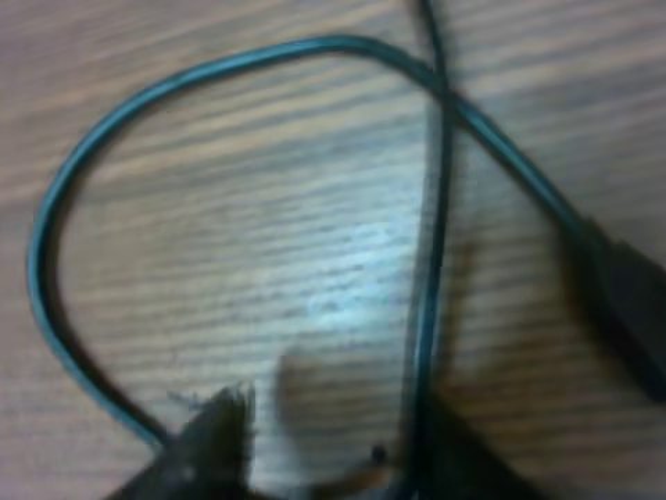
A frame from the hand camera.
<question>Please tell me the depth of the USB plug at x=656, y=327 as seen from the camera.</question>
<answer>8.6 centimetres.</answer>
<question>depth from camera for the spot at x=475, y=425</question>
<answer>10.2 centimetres.</answer>
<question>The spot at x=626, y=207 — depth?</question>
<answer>9.6 centimetres.</answer>
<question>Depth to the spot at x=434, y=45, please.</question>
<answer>10.7 centimetres.</answer>
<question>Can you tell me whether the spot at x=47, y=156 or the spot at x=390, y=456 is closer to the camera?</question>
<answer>The spot at x=390, y=456.</answer>
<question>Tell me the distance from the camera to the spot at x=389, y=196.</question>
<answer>10.9 centimetres.</answer>
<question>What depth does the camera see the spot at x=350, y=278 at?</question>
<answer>11.1 centimetres.</answer>
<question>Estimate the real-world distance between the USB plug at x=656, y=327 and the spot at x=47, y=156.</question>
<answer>16.5 centimetres.</answer>
